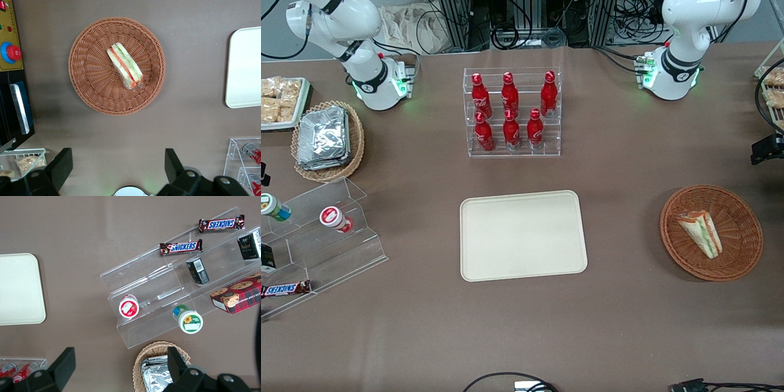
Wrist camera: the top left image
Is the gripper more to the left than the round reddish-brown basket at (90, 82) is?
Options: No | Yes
No
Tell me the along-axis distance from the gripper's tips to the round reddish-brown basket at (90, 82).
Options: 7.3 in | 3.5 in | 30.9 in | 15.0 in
15.0 in
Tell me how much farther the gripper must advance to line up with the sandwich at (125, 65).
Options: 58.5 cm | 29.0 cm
29.0 cm
